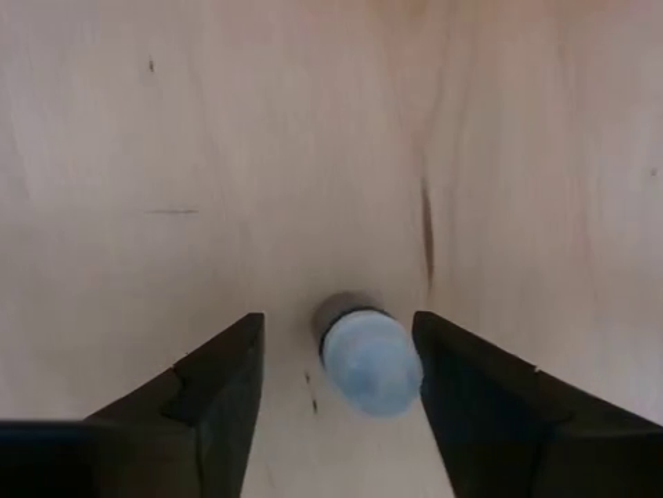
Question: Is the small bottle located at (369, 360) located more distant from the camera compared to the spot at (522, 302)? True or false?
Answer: False.

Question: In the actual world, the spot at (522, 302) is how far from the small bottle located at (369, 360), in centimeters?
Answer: 6.0 cm.

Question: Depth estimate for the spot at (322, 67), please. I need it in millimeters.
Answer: 114 mm.

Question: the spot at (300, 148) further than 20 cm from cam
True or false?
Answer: False.

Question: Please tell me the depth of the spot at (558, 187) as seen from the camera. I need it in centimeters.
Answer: 12.4 cm.

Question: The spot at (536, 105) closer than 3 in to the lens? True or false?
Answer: False.

